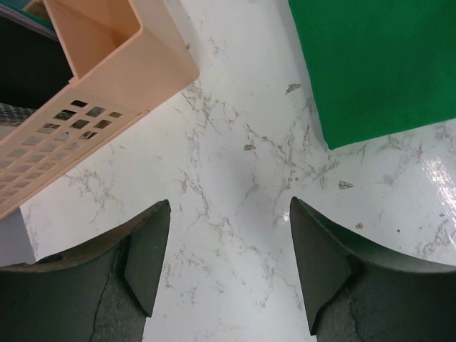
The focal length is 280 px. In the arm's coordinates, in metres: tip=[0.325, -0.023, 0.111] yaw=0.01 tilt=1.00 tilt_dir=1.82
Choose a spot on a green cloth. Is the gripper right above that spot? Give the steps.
Green cloth: pixel (380, 56)
Going straight down, the gripper lands at: (270, 201)
Offset right in the image ≈ 0.087 m
Offset up in the image ≈ 0.105 m
Image right, in the arm's axes = (cos(yaw), sin(yaw)) = (cos(0.01), sin(0.01)) = (1.000, 0.010)
Image up, in the arm's axes = (-sin(yaw), cos(yaw)) = (-0.010, 1.000)
Move = offset right * image right + offset up * image up = 0.087 * (1.000, 0.010) + 0.105 * (-0.010, 1.000) = (0.086, 0.106) m
Goal = tip + move = (0.325, -0.023) + (0.086, 0.106) = (0.411, 0.083) m
Length of the move = sqrt(0.086^2 + 0.106^2) = 0.136 m
Lined up (within 0.02 m)? 0.136 >= 0.02, so no
